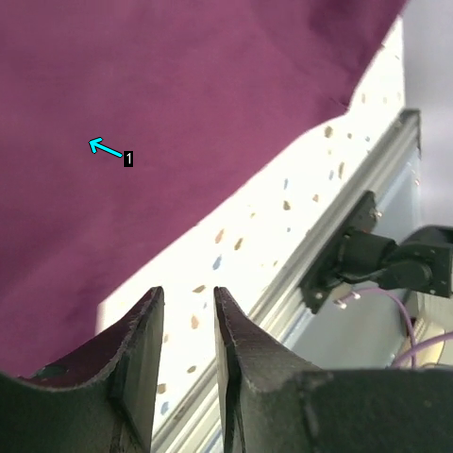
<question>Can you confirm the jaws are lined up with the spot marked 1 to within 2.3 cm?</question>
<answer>No</answer>
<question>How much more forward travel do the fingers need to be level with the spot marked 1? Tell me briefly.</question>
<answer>8.1 cm along the approach axis.</answer>
